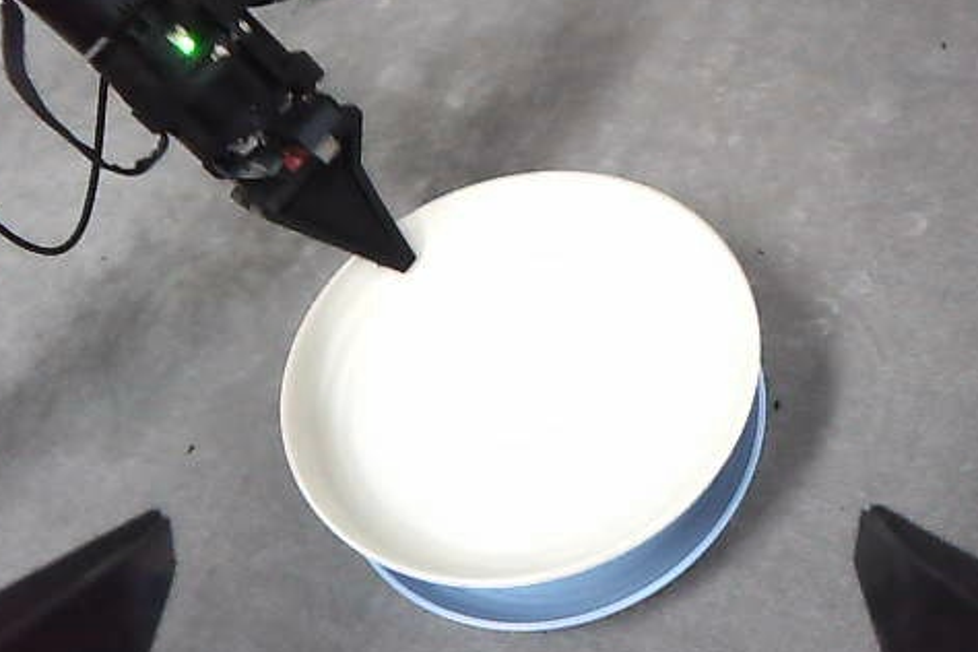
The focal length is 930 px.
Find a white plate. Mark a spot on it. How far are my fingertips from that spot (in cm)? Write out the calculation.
Where the fingertips would meet: pixel (521, 538), depth ≈ 12.3 cm
White plate: pixel (529, 370), depth ≈ 41.4 cm
Forward = object depth - fingertip depth = 41.4 - 12.3 = 29.1 cm
Right of the fingertips ≈ 0.6 cm
Down from the fingertips ≈ -0.5 cm
Total distance = sqrt(forward^2 + right^2 + down^2) = sqrt(29.1^2 + 0.6^2 + (-0.5)^2) = 29.1 cm
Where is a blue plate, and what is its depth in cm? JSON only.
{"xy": [706, 533], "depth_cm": 36.0}
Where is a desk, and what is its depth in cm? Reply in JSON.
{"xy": [952, 133], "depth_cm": 47.4}
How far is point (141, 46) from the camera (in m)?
0.350
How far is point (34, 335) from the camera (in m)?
0.575
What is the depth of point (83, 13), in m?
0.343
